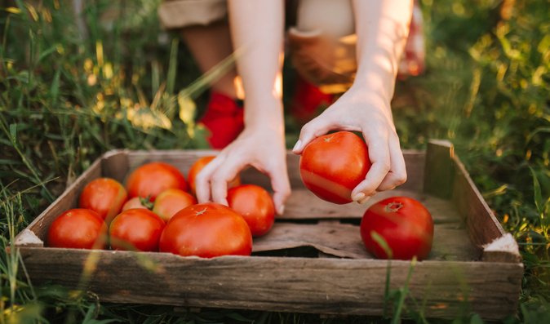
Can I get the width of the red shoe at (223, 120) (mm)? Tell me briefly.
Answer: I'd say 84 millimeters.
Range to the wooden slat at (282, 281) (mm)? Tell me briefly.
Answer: Roughly 742 millimeters from the viewpoint.
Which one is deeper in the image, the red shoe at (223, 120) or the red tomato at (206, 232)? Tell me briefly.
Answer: The red shoe lies farther out.
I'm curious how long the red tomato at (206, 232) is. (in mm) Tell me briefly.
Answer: Around 92 millimeters, longest side.
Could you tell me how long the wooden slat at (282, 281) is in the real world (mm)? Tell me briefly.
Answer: 487 millimeters end to end.
